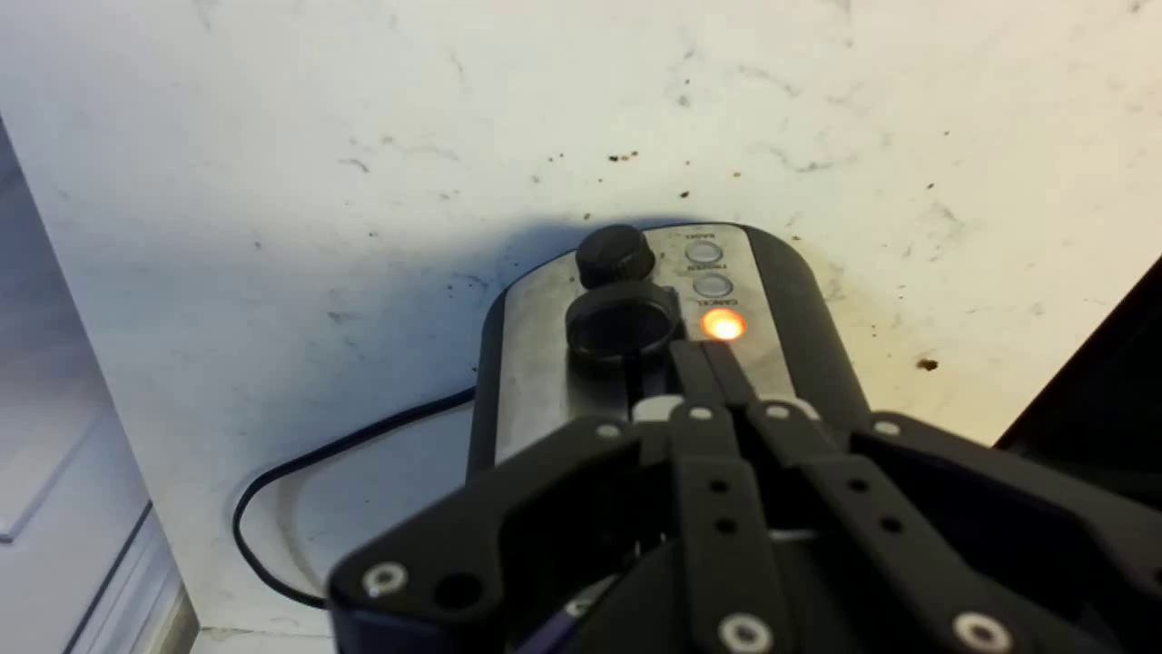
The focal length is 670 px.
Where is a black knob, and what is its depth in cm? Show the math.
Location: (615, 255)
Edge pixels: (575, 261), (649, 248)
Size in pixels = √((649 - 575)² + (261 - 248)²) = 75 px
Actual size ≈ 2.7 cm
Distance = focal length × actual size / size in pixels = 670 × 2.7 / 75 = 24.1 cm
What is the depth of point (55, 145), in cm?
25.3
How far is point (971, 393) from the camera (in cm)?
35.4
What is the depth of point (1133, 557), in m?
0.09
